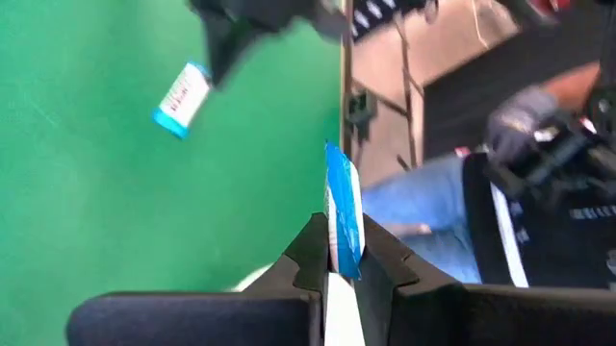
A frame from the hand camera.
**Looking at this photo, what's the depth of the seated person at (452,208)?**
760 mm

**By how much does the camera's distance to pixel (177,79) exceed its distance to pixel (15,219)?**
108 mm

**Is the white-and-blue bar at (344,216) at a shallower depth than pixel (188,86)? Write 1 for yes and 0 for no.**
1

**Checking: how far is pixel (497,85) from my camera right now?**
1853 mm

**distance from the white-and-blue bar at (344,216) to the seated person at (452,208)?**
761 mm

